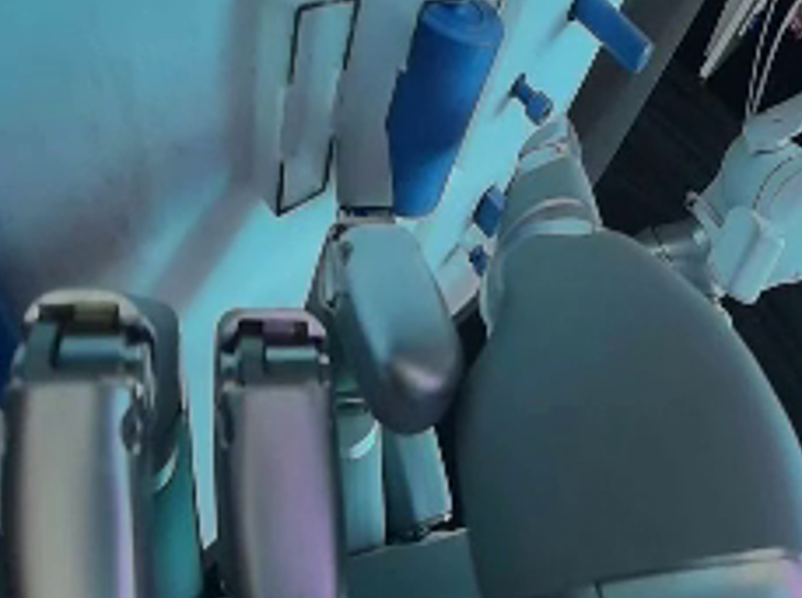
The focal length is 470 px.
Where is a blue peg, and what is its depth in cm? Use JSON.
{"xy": [443, 96], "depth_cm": 13.0}
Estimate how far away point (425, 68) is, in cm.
12.4
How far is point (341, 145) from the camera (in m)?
0.134
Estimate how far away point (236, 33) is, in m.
0.097
